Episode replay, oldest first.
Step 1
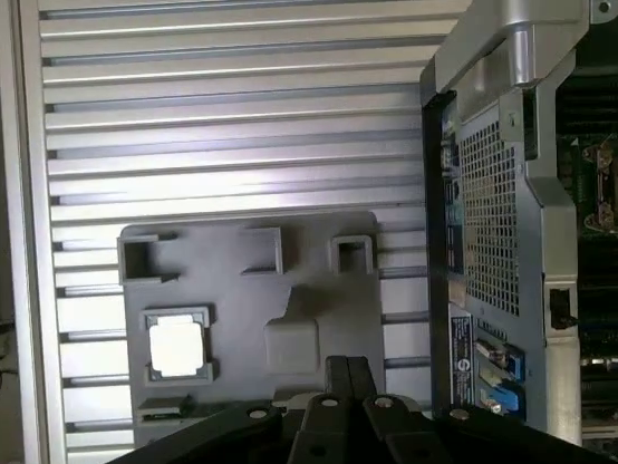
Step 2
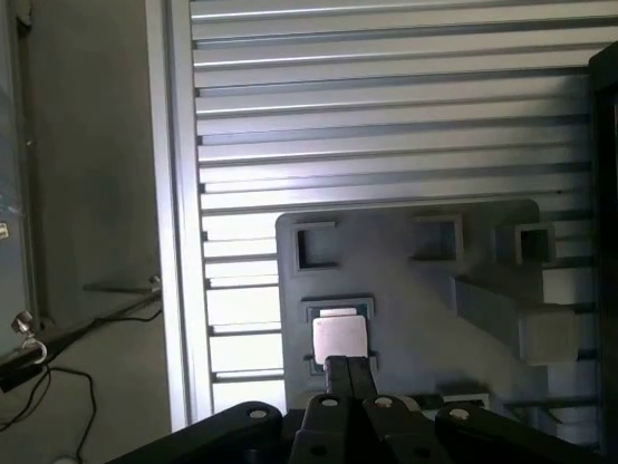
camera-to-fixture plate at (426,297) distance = 35 cm
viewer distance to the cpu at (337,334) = 34 cm
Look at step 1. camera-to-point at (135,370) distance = 37 cm
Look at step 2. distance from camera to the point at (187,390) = 36 cm
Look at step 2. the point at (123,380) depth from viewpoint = 119 cm
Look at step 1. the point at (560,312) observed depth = 21 cm
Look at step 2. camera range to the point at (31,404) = 120 cm
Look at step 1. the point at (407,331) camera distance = 37 cm
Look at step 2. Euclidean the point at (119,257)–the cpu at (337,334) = 98 cm
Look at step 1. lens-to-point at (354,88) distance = 37 cm
